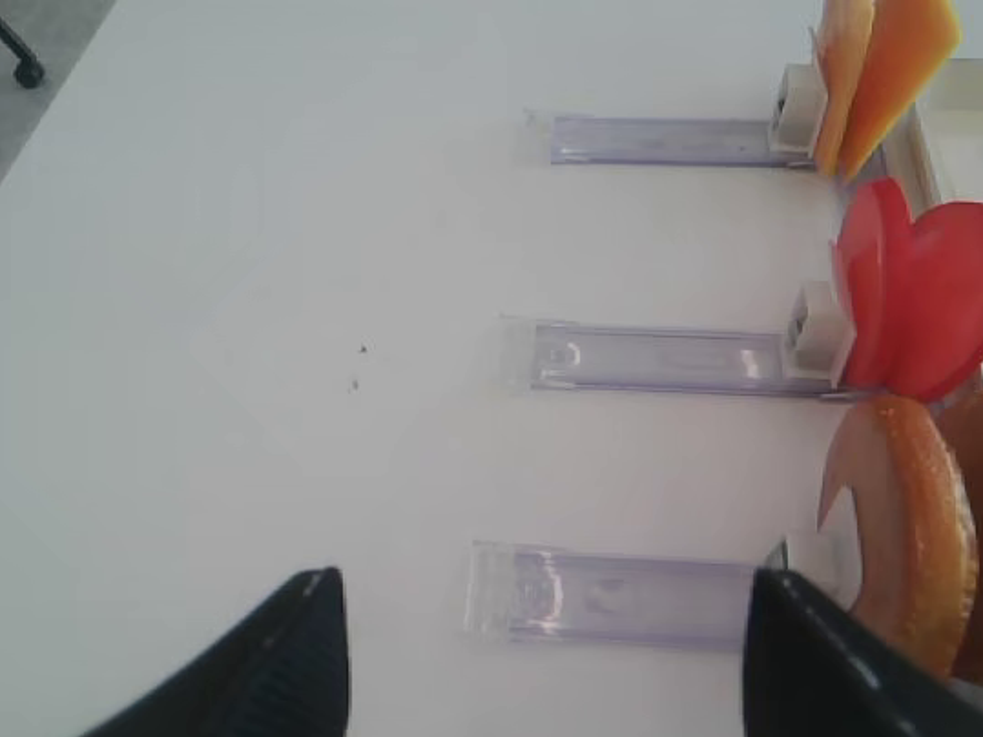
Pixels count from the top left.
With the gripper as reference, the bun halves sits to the right.
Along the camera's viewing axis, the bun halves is 0.244 metres out.
